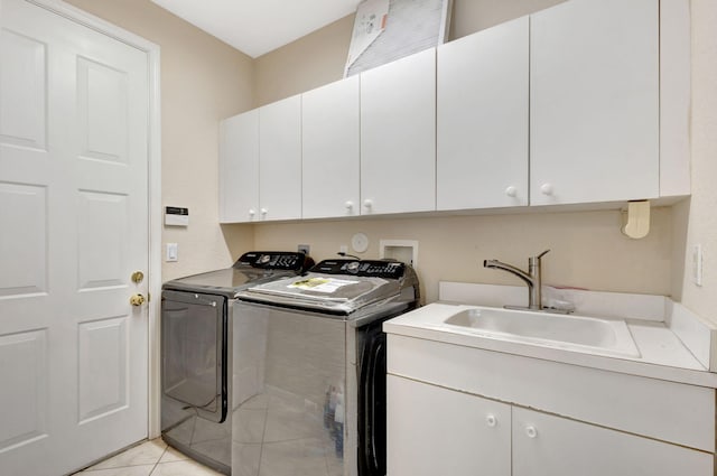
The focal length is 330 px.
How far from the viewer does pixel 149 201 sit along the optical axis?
209 centimetres

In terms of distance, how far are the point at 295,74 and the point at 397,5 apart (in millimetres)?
916

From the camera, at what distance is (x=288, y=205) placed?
2.10m

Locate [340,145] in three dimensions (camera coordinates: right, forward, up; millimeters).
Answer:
(-104, 1866, 522)

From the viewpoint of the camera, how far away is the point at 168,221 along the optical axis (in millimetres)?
2178

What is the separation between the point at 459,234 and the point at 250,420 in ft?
4.66

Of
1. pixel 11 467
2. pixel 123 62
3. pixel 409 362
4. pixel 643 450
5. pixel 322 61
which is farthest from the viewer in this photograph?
pixel 322 61

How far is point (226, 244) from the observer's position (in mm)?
2574

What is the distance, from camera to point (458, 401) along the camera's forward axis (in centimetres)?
118

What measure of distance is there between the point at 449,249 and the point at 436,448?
38.7 inches

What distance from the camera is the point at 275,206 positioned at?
2.16 metres

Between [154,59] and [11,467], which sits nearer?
[11,467]

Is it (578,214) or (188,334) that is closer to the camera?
(578,214)

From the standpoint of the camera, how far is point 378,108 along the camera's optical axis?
1724mm

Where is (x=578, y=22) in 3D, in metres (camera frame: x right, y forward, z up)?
(0.82, 1.23, 0.80)

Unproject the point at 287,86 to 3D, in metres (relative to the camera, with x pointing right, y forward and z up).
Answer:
(-0.54, 2.54, 1.16)

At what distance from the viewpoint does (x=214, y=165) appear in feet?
8.13

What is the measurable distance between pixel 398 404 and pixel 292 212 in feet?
4.11

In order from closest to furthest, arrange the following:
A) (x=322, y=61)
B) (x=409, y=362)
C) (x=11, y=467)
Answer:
(x=409, y=362) < (x=11, y=467) < (x=322, y=61)

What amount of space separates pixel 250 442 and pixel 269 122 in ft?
6.07

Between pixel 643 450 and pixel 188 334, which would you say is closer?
pixel 643 450

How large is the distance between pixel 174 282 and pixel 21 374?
769 mm

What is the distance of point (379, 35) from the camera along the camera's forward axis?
194 centimetres
